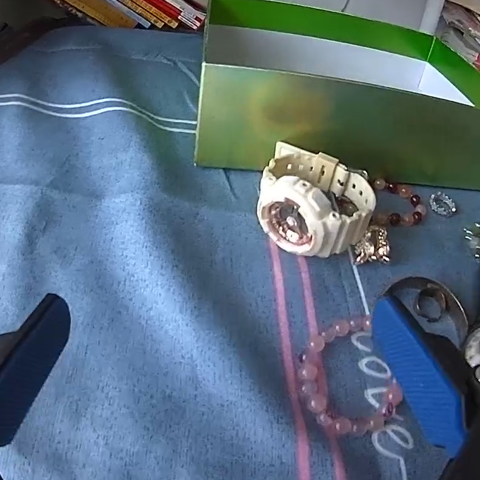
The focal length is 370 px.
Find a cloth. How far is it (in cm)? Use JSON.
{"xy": [170, 460], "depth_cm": 11.1}
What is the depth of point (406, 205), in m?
0.235
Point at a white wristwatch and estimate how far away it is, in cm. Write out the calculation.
Pixel: (297, 214)
Edge pixels: (260, 186), (368, 225)
Span in the image = √((368 − 260)² + (225 − 186)²) = 115 px
Physical span ≈ 6.0 cm
Depth = focal length × physical span ÷ span in the image = 370 × 6.0 ÷ 115 = 19.3 cm
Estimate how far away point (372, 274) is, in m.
0.189
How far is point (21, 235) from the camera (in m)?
0.184
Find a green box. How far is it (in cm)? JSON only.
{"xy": [378, 96], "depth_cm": 20.6}
